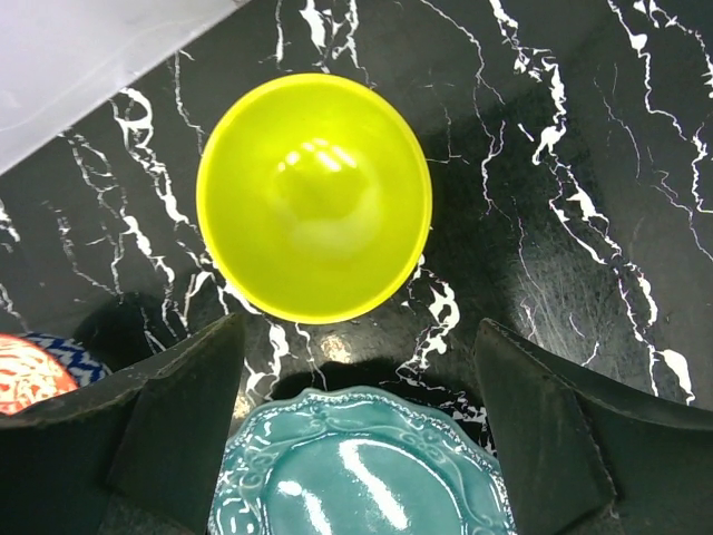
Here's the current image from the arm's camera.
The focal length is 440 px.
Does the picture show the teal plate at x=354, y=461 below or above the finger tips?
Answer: The teal plate at x=354, y=461 appears below the finger tips in the picture.
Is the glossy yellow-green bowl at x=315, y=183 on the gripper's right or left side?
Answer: Hmm, left.
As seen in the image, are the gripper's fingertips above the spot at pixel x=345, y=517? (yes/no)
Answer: Yes.
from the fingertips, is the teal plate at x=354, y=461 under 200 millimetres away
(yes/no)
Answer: yes
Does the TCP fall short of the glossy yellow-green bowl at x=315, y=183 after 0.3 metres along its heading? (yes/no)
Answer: no
